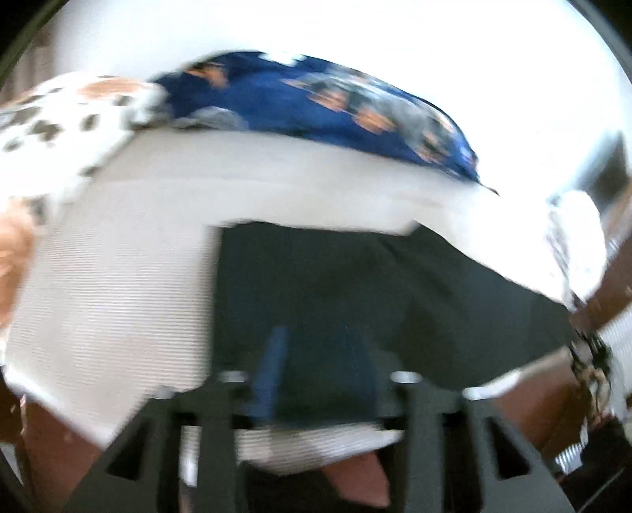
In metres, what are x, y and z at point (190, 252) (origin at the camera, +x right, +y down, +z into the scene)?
(-0.123, -0.015, 0.216)

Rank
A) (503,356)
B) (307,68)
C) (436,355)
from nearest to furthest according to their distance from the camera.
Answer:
(436,355)
(503,356)
(307,68)

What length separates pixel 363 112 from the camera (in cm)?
42.0

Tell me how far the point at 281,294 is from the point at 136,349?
0.443 feet

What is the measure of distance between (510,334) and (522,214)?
955 millimetres

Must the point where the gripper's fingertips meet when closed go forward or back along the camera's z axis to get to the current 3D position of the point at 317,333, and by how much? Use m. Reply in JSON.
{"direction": "forward", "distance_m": 0.056}

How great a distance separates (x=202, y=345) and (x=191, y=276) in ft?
0.218

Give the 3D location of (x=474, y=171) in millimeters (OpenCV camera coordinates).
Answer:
(501, -302, 604)

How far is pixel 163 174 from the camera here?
0.270 metres

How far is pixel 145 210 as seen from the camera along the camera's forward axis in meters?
0.227

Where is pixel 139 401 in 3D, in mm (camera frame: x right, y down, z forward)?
(-131, 99, 123)

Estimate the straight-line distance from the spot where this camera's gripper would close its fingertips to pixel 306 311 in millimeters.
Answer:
69

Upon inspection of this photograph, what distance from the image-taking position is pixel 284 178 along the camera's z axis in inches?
13.00

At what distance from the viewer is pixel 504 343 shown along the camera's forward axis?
0.834ft

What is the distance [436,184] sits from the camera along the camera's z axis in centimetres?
50.6

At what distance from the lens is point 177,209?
241 mm

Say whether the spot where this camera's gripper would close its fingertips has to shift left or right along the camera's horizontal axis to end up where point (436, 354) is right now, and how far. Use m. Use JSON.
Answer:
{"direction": "right", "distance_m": 0.120}

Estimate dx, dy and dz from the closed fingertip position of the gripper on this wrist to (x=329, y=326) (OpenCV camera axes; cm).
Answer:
(1.1, 1.3, 6.3)

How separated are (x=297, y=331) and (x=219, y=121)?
413mm

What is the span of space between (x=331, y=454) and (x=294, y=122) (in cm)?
49.7

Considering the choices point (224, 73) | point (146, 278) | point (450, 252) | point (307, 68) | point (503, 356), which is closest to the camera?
point (146, 278)

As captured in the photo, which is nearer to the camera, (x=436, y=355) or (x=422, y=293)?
(x=436, y=355)

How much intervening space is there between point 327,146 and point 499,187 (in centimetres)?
85.2

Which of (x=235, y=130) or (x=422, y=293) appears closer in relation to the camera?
(x=422, y=293)

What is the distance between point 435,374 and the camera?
0.650ft

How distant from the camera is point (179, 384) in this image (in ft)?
0.474

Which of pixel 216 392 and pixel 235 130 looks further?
pixel 235 130
